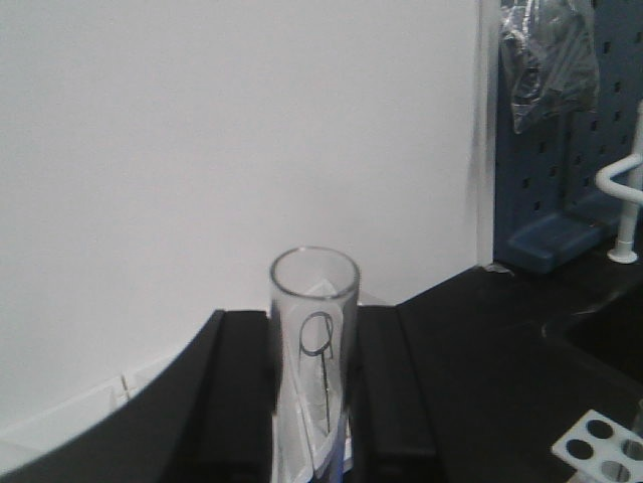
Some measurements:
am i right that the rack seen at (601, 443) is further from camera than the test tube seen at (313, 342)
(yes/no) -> Yes
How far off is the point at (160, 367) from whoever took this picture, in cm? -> It's about 64.0 cm away.
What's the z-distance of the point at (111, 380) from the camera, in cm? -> 63.2 cm or so.
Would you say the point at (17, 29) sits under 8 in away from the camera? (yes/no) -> No
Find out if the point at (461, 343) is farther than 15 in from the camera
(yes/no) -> Yes
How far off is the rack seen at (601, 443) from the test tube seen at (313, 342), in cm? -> About 49.6 cm.
